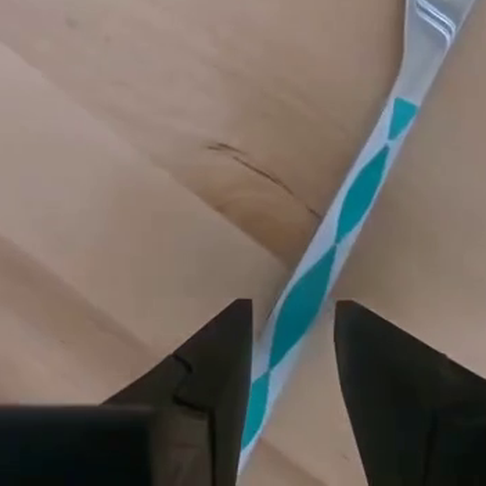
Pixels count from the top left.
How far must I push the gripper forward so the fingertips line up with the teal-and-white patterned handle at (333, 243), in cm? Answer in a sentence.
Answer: The along-axis distance from the fingertips to the teal-and-white patterned handle at (333, 243) works out to 0.8 cm.
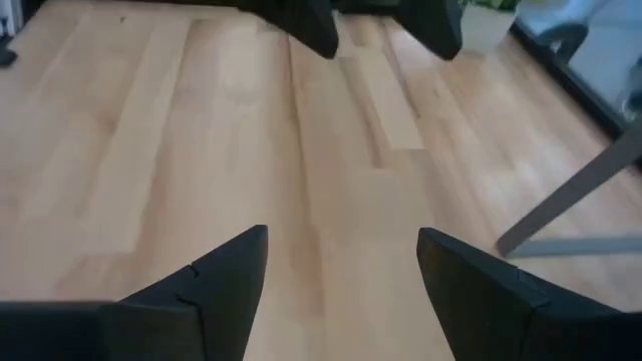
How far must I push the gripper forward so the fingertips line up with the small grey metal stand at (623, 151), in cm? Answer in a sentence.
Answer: The along-axis distance from the fingertips to the small grey metal stand at (623, 151) works out to 7.9 cm.
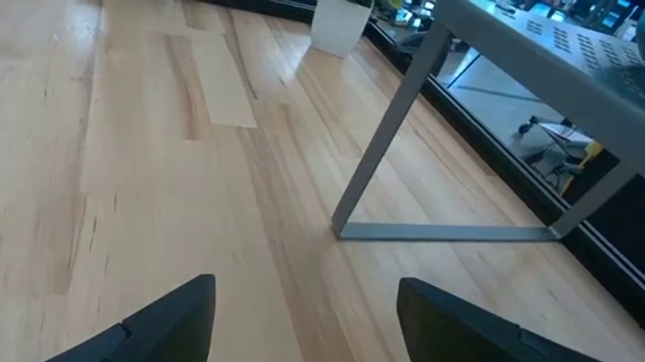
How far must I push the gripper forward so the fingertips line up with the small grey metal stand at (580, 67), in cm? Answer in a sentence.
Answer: The along-axis distance from the fingertips to the small grey metal stand at (580, 67) works out to 4.1 cm.
